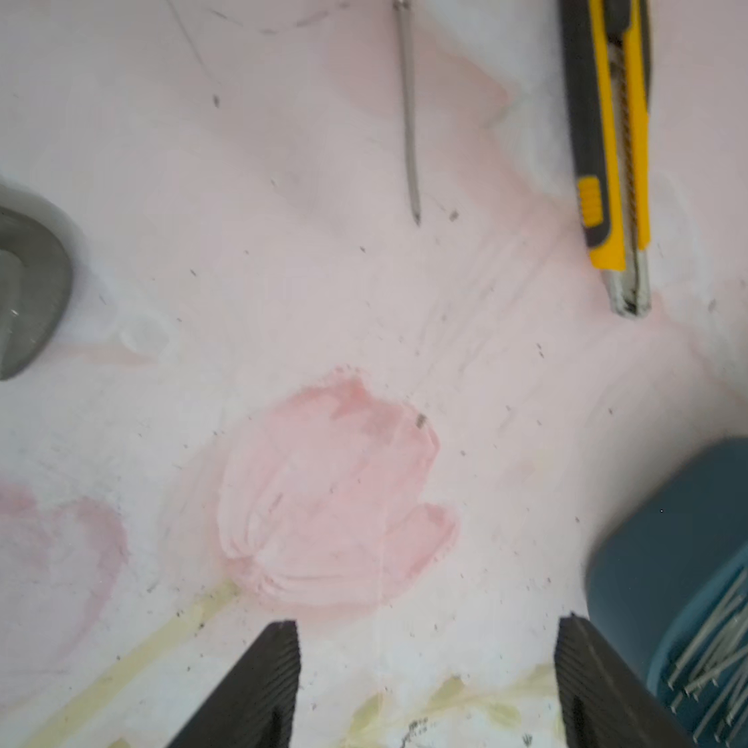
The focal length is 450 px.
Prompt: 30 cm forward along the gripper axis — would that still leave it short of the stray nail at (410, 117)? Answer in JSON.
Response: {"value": false}

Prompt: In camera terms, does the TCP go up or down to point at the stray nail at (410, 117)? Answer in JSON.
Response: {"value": "up"}

